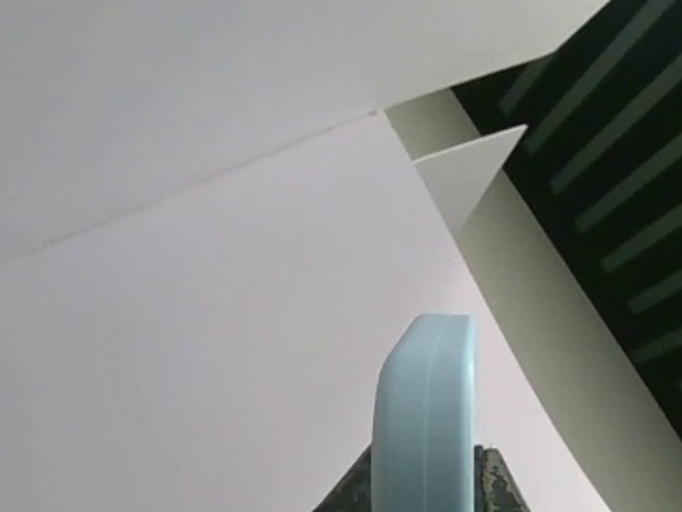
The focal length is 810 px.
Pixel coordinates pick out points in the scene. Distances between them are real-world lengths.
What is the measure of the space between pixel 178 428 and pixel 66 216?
227 mm

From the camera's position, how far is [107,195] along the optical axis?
82.1 cm

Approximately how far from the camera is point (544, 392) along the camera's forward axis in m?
2.402

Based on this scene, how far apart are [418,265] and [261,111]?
0.251 meters

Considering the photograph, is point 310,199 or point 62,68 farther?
point 310,199

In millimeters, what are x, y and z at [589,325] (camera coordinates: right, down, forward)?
(812, 224, 2541)

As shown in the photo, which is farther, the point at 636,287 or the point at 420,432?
the point at 636,287

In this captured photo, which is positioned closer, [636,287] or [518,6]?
[518,6]

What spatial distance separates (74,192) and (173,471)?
27.3cm

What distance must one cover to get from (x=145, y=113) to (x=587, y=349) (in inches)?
81.20

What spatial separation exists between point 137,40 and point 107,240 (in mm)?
291

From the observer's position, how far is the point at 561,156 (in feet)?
8.047

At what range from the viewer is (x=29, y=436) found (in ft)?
2.557

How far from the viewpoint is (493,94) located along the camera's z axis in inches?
102.44

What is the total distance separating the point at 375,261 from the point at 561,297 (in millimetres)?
1768

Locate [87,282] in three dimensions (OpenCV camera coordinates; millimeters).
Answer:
(-246, 28, 849)

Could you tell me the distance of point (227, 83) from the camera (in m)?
0.753

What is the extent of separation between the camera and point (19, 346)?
0.811 meters

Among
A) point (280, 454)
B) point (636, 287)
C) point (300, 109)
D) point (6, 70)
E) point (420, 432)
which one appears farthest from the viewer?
point (636, 287)

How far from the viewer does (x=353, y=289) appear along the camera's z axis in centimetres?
91.3

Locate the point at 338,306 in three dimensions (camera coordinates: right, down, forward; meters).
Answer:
(0.000, 0.057, 0.901)

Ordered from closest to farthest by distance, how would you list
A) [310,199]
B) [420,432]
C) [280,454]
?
[420,432] → [280,454] → [310,199]

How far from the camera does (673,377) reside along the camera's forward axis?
2419 mm
